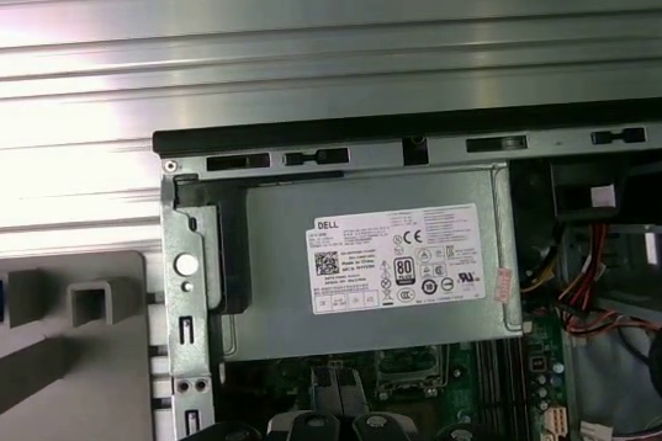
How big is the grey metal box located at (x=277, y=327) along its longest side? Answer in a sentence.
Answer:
At its longest, the grey metal box located at (x=277, y=327) measures roughly 11.8 cm.
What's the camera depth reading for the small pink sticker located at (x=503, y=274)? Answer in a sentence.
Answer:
The small pink sticker located at (x=503, y=274) is at a depth of 21.7 cm.
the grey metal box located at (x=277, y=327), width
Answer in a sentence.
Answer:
A gripper closing on the grey metal box located at (x=277, y=327) needs an opening of about 7.8 cm.
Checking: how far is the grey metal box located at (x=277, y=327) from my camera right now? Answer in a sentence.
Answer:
The distance between the lens and the grey metal box located at (x=277, y=327) is 21.4 cm.
